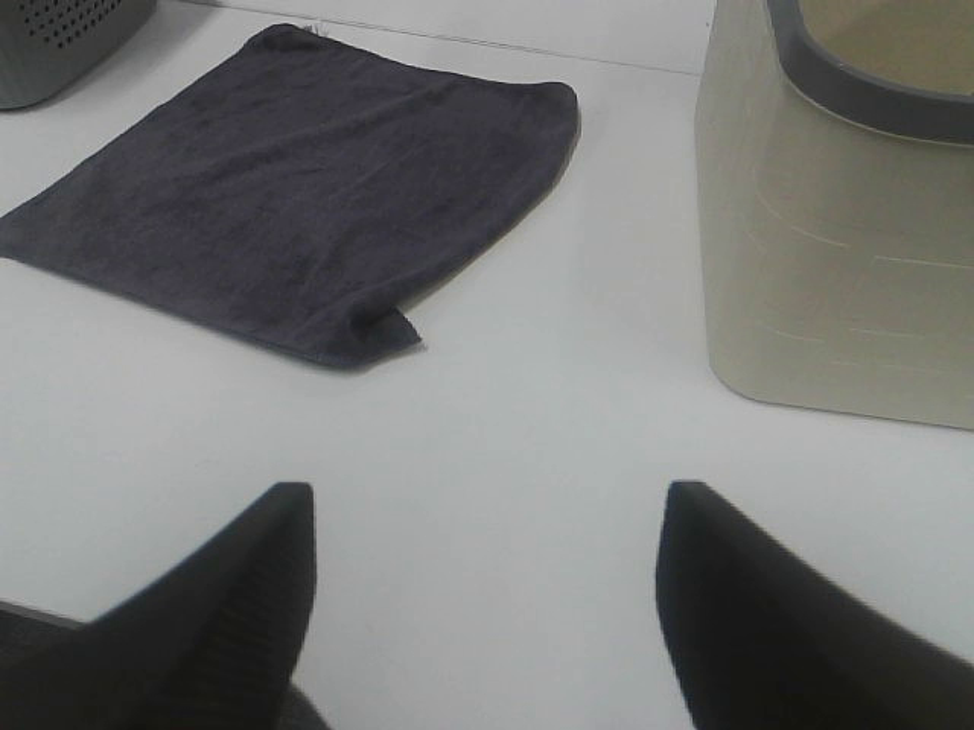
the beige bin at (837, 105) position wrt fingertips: 13.6 cm to the right, then 5.1 cm up, then 19.9 cm forward.
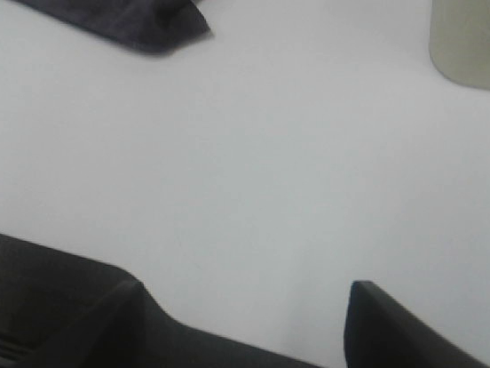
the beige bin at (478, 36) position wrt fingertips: 15.5 cm to the right, then 6.7 cm up, then 20.4 cm forward.
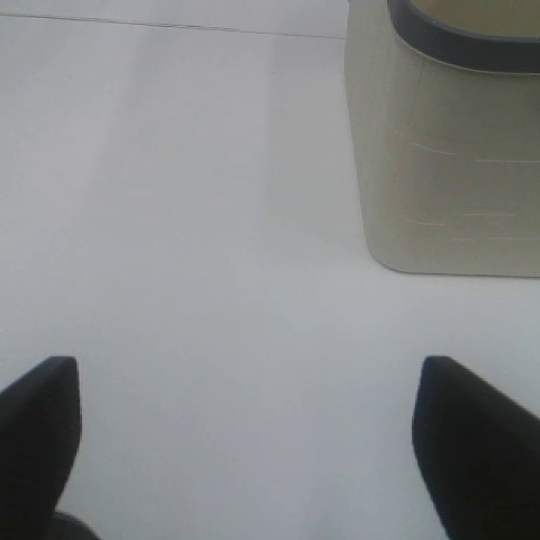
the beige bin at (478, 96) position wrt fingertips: 13.0 cm to the right, then 4.1 cm up, then 21.4 cm forward.
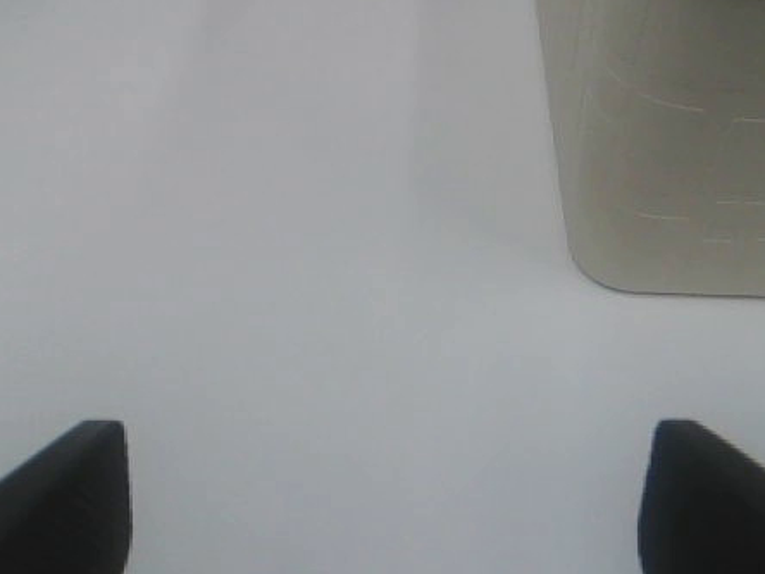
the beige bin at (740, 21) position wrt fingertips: 13.0 cm to the right, then 4.1 cm up, then 21.4 cm forward.
